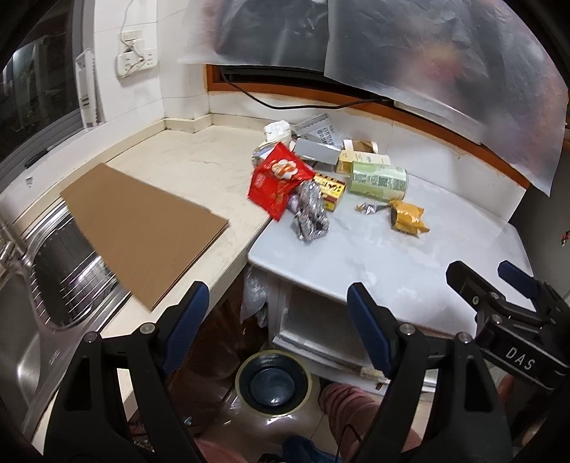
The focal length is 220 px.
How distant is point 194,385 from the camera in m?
0.346

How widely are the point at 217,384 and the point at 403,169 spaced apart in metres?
0.717

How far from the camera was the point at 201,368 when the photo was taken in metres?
0.353

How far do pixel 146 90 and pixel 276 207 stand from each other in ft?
2.236

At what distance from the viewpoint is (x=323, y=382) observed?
826mm

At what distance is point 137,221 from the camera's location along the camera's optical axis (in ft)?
1.023

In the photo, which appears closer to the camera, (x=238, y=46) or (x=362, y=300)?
(x=362, y=300)

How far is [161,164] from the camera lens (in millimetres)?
481

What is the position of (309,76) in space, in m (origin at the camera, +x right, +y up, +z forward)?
(0.075, 0.375, 0.466)

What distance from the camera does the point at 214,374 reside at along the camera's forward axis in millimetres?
430

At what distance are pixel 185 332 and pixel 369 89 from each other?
0.462 meters

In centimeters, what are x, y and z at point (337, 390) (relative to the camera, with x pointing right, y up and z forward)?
(22.5, -66.3, 64.5)

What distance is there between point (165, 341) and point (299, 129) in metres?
0.509

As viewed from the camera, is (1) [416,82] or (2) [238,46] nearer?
(1) [416,82]

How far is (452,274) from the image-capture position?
113 millimetres

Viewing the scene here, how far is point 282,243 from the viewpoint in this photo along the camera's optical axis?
31.1cm

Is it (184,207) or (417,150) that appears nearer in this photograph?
(184,207)

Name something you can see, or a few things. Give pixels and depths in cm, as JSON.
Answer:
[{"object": "crumpled silver wrapper", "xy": [310, 217], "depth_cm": 31.4}, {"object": "dark round bin", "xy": [273, 383], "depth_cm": 78.7}, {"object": "white marble table", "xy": [374, 256], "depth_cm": 29.6}, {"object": "yellow box", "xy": [330, 189], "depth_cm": 36.8}, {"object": "green carton", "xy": [378, 180], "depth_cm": 36.6}, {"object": "red snack bag", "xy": [278, 180], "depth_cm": 34.1}]
